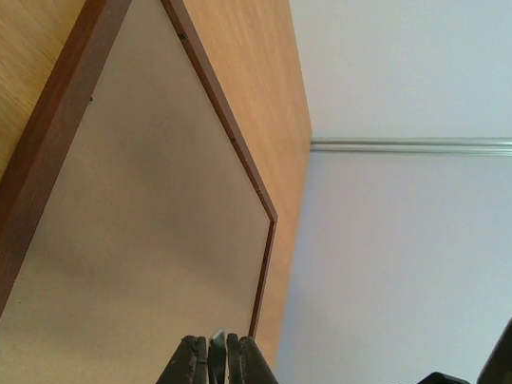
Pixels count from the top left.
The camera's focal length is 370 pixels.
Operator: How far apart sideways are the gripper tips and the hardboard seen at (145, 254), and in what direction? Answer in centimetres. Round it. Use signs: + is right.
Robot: -5
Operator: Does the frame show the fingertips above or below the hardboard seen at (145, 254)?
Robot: below
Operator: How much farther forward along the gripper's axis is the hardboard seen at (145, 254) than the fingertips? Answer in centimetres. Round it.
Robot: 16
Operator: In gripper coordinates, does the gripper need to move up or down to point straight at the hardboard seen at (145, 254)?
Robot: down
